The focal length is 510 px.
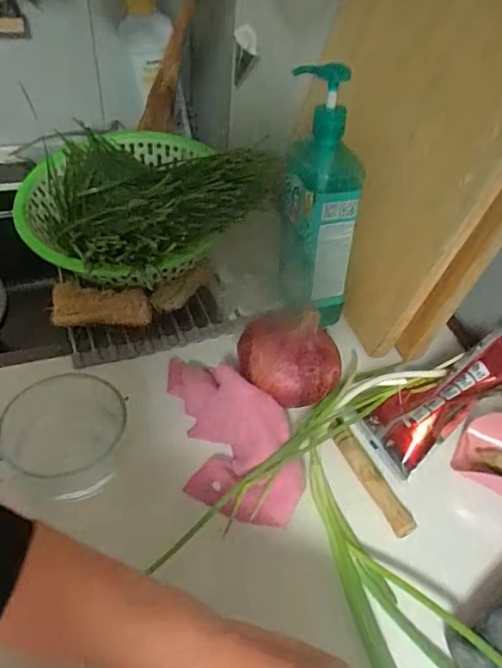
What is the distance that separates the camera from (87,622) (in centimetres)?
24.8

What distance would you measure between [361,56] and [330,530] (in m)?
0.57

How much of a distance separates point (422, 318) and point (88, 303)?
38.4 centimetres

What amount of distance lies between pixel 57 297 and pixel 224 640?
16.68 inches

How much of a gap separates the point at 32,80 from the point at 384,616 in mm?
877

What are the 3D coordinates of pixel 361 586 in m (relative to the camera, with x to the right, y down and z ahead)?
(0.095, 0.217, 0.434)

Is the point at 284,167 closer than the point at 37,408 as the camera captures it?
No

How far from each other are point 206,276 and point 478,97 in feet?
1.18

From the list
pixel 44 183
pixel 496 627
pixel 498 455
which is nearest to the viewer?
pixel 496 627

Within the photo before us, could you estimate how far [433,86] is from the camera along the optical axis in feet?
1.68

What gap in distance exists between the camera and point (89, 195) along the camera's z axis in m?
0.70

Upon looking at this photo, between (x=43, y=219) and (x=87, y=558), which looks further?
(x=43, y=219)

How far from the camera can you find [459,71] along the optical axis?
47.7 cm

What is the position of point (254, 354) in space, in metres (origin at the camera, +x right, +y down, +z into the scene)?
(0.004, 0.021, 0.527)

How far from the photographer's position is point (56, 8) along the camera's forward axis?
0.70 m

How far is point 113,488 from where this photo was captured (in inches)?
19.37

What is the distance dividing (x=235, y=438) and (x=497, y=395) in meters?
0.31

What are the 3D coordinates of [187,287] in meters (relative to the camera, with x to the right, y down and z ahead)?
(-0.080, -0.059, 0.638)

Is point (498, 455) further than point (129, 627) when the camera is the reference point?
Yes

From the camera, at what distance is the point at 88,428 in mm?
499

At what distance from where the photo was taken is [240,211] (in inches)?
22.65

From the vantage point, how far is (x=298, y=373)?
1.692 feet

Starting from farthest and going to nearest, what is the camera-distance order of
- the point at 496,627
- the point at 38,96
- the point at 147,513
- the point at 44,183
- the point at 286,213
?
the point at 38,96, the point at 44,183, the point at 286,213, the point at 147,513, the point at 496,627
